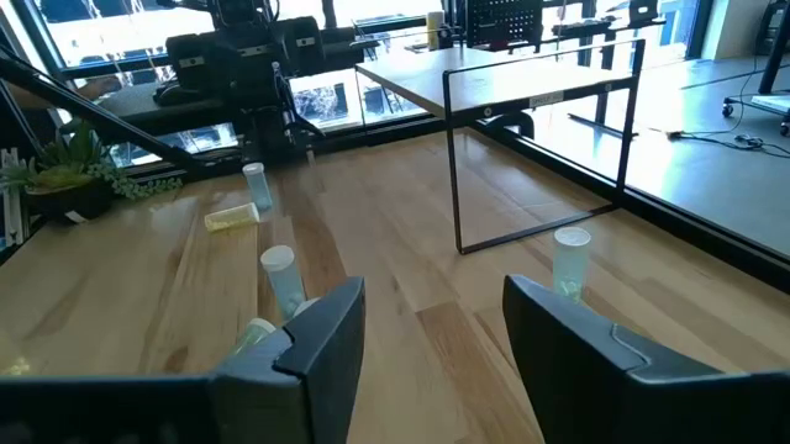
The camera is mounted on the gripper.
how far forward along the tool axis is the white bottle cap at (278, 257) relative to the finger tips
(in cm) about 20.5 cm
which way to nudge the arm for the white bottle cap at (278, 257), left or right left
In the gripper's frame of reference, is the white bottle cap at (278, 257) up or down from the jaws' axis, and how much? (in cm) down by 8.8 cm
